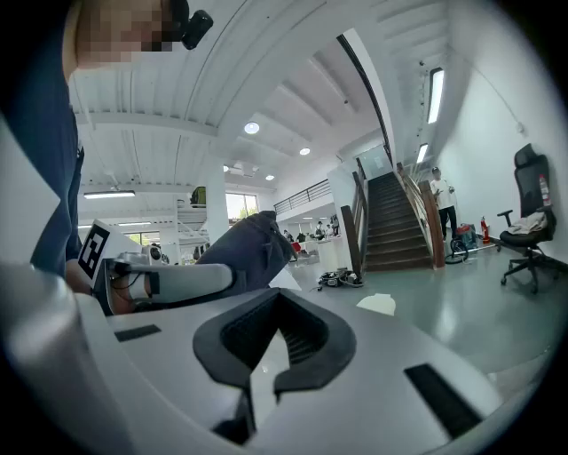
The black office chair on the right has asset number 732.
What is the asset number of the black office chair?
The black office chair's asset number is 732.

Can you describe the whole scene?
This is a wide fisheye view of a bright indoor workspace with white walls, a beamed ceiling and a smooth, shiny floor. A person in dark clothing stands close on the left near some equipment and dark fabric, while a staircase rises in the background. Another person stands near the stairs, and a black office chair is on the right.

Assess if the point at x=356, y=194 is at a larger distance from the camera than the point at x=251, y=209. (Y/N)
N

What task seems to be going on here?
A person on the left seems to be handling or demonstrating with robotic gripper equipment, with dark fabric close by.

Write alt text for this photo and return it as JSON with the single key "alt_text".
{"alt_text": "Fisheye view from a gripper in a bright white workspace, with a person on the left, a staircase in the middle and a black office chair on the right."}

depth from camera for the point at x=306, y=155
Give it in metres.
7.25 m

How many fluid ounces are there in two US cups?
16 fluid ounces

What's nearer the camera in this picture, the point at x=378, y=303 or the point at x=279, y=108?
The point at x=378, y=303

